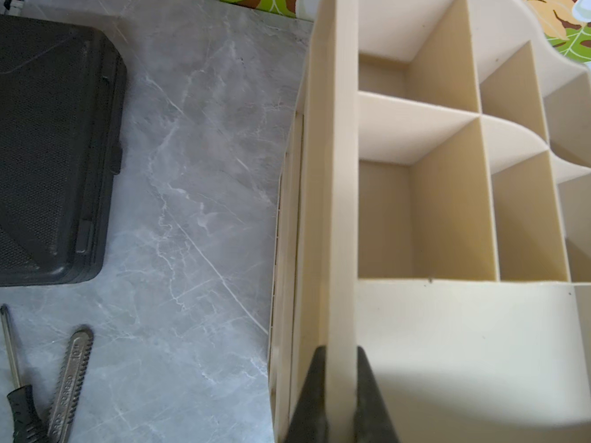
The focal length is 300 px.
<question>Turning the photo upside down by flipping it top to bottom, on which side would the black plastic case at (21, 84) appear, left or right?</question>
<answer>Left.</answer>
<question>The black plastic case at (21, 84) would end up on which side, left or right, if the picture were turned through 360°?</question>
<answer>Left.</answer>
